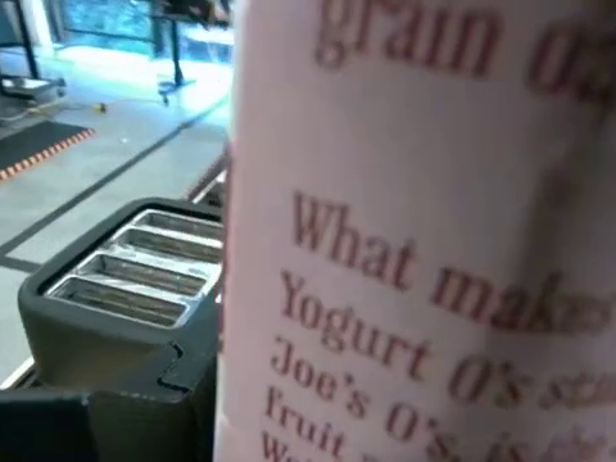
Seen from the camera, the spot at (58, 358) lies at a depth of thirty-nine centimetres.
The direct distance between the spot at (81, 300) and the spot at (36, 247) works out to one hundred seventy-four centimetres.
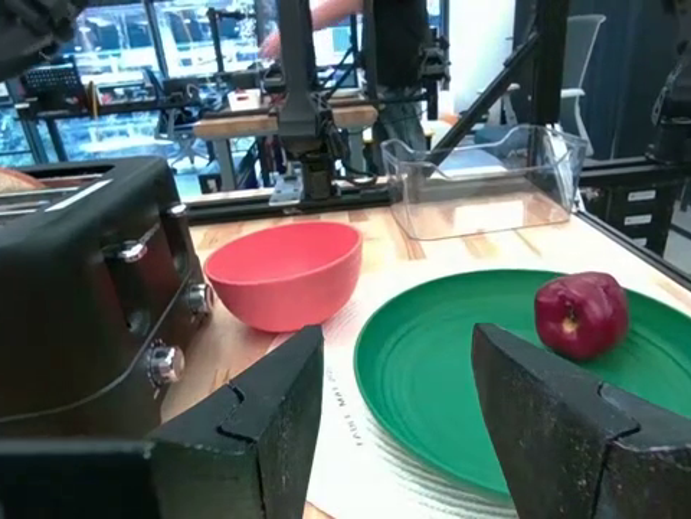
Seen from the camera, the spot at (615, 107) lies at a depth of two hundred eighty-five centimetres.
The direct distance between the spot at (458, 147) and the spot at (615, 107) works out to two hundred seventy-two centimetres.
